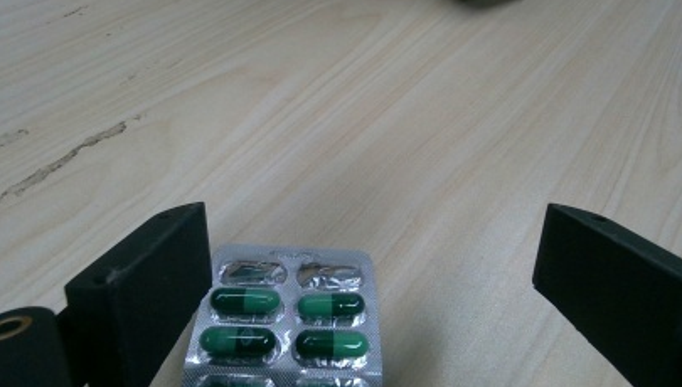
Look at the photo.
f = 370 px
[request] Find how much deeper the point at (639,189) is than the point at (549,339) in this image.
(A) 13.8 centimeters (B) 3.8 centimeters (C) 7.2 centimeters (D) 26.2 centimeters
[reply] (B)
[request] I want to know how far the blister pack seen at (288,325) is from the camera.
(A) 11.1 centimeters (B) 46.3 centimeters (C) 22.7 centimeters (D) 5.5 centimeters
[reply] (A)
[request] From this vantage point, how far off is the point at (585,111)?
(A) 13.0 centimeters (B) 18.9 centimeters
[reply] (B)
